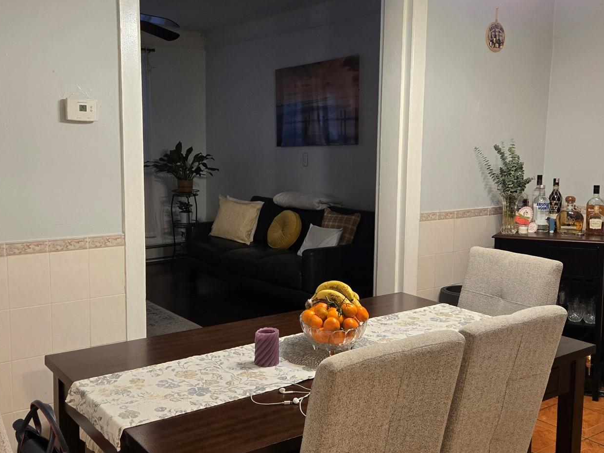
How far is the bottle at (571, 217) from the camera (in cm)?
403.2
